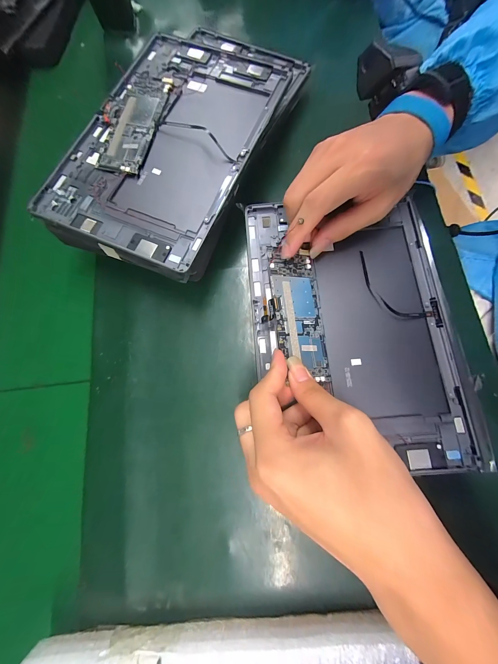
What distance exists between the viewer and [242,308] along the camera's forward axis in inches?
10.15

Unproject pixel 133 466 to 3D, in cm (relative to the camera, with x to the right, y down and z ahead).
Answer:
(-10.2, 12.0, 22.0)

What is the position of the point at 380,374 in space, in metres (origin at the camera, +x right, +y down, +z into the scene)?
(0.122, 0.040, 0.229)

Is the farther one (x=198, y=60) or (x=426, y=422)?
(x=198, y=60)

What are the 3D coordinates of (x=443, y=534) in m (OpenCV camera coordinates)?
(0.094, 0.098, 0.120)

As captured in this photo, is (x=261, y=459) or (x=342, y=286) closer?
(x=261, y=459)

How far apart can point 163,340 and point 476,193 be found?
1.264 metres

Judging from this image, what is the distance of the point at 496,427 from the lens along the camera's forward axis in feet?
0.716

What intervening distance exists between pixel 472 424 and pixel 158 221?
31.4 cm

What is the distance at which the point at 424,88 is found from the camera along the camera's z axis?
21.1cm

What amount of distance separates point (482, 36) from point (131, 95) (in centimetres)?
31.7

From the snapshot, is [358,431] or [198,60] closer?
[358,431]

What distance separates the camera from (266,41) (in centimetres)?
39.7

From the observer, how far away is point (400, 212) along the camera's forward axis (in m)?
0.249

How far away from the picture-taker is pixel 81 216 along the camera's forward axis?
23.1 cm

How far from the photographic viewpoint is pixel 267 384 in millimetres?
168

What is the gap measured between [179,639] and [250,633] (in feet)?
0.165

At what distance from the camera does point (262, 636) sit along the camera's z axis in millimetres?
175

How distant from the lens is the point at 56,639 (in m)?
0.184

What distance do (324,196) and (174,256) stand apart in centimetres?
13.1

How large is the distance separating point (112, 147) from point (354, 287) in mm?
274

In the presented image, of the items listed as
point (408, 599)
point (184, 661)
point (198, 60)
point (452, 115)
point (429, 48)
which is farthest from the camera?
point (429, 48)

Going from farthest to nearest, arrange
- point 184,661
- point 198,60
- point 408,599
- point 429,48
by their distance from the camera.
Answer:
point 429,48 > point 198,60 > point 184,661 > point 408,599
